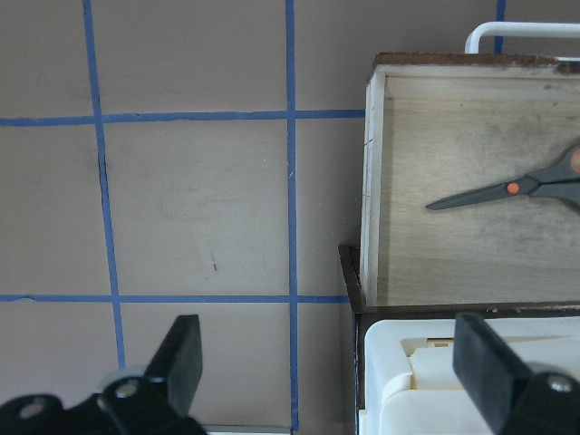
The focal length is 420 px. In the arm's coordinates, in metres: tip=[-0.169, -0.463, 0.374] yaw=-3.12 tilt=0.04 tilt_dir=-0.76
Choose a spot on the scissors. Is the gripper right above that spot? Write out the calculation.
Scissors: at (558, 180)
Going straight down, the gripper lands at: (321, 193)
Error right in the image ≈ 0.219 m
Error up in the image ≈ 0.023 m
Image right, in the arm's axes = (cos(yaw), sin(yaw)) = (cos(-3.12), sin(-3.12)) = (-1.000, -0.022)
Image up, in the arm's axes = (-sin(yaw), cos(yaw)) = (0.022, -1.000)
Move = error right × image right + error up × image up = 0.219 × (-1.000, -0.022) + 0.023 × (0.022, -1.000) = (-0.218, -0.028) m
Goal = tip + move = (-0.169, -0.463) + (-0.218, -0.028) = (-0.387, -0.491) m
Length of the move = √((-0.218)² + (-0.028)²) = 0.220 m
Lined up (within 0.02 m)? 0.220 ≥ 0.02, so no
